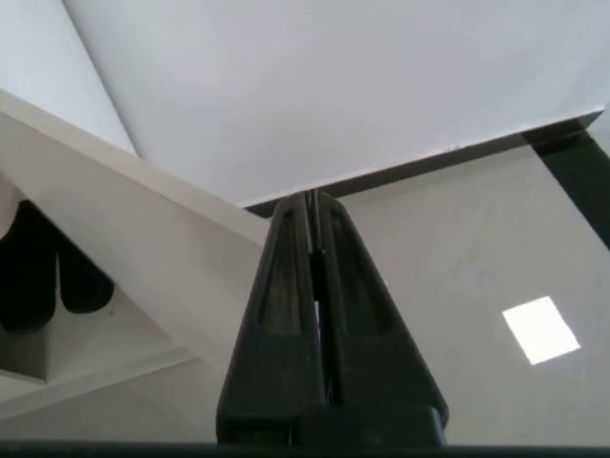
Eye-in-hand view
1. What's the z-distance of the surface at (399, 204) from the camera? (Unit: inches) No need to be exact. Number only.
40
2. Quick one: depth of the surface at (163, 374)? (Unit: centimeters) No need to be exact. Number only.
86
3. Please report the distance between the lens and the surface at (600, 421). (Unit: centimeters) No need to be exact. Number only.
86
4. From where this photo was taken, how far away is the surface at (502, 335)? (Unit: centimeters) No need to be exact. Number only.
92
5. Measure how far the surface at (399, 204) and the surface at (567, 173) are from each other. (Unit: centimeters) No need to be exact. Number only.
44
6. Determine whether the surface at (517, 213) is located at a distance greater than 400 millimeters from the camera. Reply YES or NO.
YES
